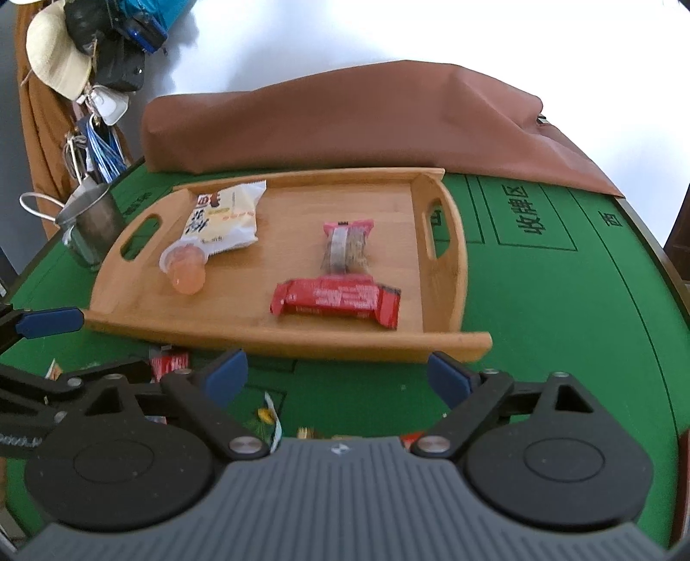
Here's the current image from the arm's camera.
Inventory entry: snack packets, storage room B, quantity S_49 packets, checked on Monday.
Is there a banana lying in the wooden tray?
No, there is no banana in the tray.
Is the pink-ended wrapped snack at (347, 246) nearer to the camera than the steel mug at (92, 224), or the other way round?
The pink-ended wrapped snack is nearer the lens.
Which is nearer to the camera, would you say: the surface at (320, 33) or the red bar at (341, 300)?
The red bar at (341, 300), it seems.
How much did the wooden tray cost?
The photo can't tell us what the tray cost.
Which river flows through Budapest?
The Danube
Please determine how far apart the surface at (183, 219) and the white-and-yellow snack packet at (227, 215) are.
Estimated: 11.3 centimetres.
State how much farther from the camera the white-and-yellow snack packet at (227, 215) is than the wooden tray at (302, 345).
By about 10.3 centimetres.
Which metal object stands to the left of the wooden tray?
A metal cup or jug
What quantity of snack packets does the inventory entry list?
S_49 packets
